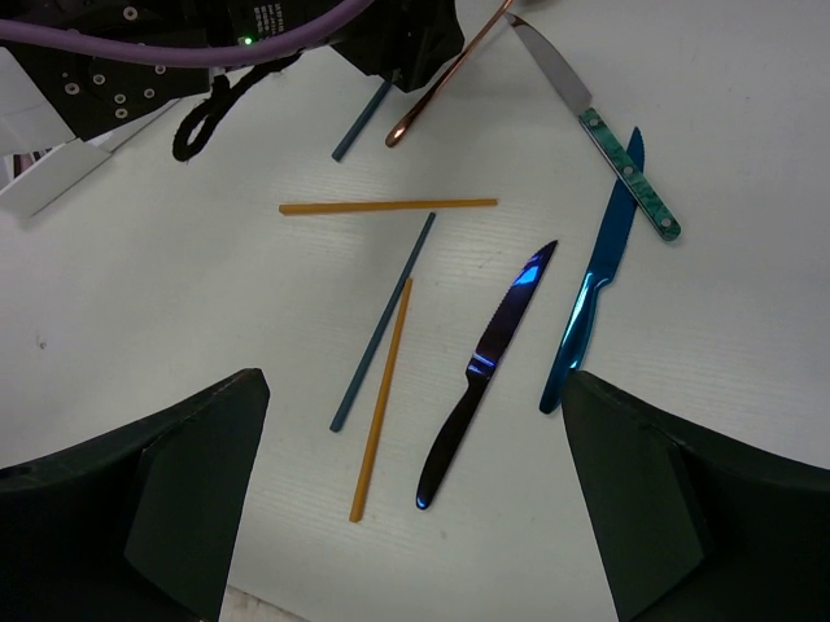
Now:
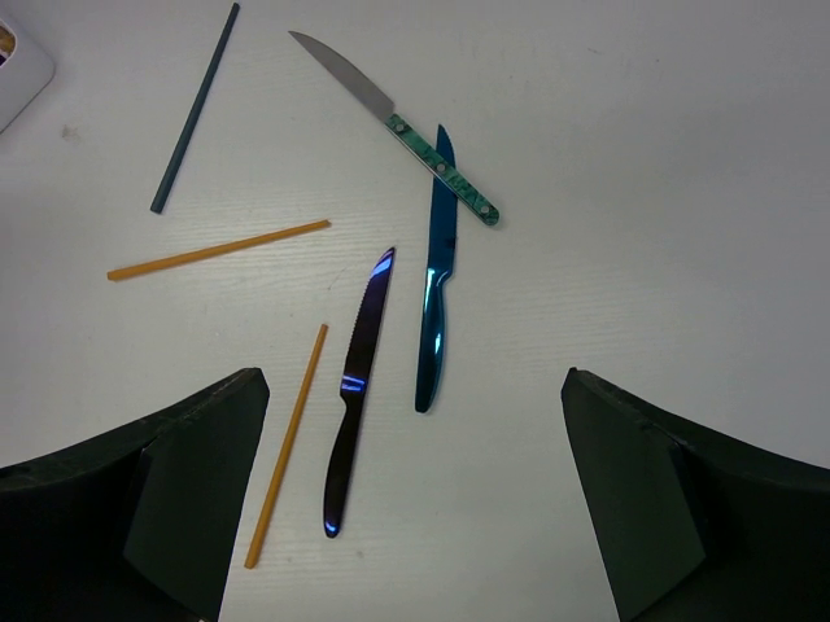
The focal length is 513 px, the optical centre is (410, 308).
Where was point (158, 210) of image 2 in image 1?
[338, 158]
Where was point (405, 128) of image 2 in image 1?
[599, 124]
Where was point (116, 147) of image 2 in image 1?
[315, 94]
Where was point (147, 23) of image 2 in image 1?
out of view
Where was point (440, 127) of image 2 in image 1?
[635, 129]
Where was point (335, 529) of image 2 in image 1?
[425, 502]
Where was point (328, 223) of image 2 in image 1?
[496, 203]
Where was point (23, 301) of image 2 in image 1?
[204, 215]
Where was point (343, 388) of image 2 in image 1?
[469, 367]
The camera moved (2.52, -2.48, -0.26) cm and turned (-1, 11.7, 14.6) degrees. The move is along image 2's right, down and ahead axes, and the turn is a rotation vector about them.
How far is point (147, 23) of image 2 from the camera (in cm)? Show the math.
Same point in image 1: out of view, so can't triangulate
Depth ≈ 43.1 cm
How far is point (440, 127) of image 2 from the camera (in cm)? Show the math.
Same point in image 1: (635, 129)
Lens distortion: small
With the camera's turn undone = (635, 129) rotated by (1, -11.7, -14.6) degrees = (471, 93)
Parallax in y = 93 − 127 = -34 px
Pixels from centre = 93 − 308 = -215 px
Depth = (focal length × move down − pixels from centre × move ahead) ÷ parallax = (513 × (-2.48) − (-215) × (-0.26)) ÷ (-34) = (-1272.24 − 55.9) ÷ (-34) = -1328.14 ÷ (-34) = 39.1 cm
